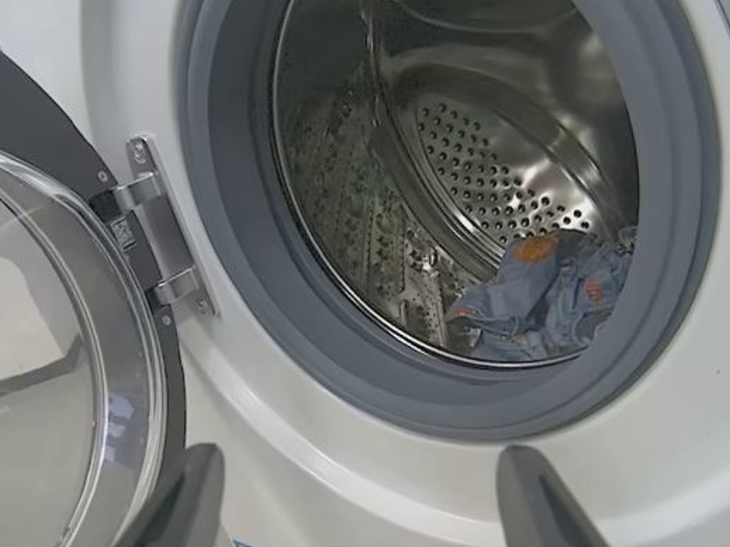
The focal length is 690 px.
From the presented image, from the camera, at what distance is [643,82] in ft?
0.908

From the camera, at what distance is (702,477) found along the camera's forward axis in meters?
0.334

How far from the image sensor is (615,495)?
0.373m

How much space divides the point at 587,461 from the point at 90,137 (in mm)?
376

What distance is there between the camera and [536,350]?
19.90 inches

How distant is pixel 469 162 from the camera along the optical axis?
2.108 ft

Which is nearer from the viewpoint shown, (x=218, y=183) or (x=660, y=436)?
(x=660, y=436)

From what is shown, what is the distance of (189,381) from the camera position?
0.544m

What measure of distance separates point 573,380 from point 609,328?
0.040m

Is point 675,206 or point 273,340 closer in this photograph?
point 675,206

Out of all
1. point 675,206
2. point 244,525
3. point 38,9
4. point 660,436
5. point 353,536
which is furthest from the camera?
point 244,525

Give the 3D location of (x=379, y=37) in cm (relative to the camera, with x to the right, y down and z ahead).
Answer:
(1.3, -20.5, 62.7)

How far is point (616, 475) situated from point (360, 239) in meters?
0.277

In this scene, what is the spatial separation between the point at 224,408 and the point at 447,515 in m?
0.193

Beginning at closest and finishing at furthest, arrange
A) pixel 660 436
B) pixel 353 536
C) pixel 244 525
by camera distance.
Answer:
pixel 660 436
pixel 353 536
pixel 244 525

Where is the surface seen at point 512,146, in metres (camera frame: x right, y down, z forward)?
(0.130, -0.109, 0.622)

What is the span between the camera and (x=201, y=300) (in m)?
0.503

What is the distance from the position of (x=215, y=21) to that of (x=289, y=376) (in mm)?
238

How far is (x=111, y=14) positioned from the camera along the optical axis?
1.410 ft

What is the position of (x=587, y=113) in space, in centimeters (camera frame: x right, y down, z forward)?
(18.1, -12.9, 58.1)

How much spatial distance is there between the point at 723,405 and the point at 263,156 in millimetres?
314

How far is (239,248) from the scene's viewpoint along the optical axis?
0.461m

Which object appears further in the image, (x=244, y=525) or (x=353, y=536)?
(x=244, y=525)
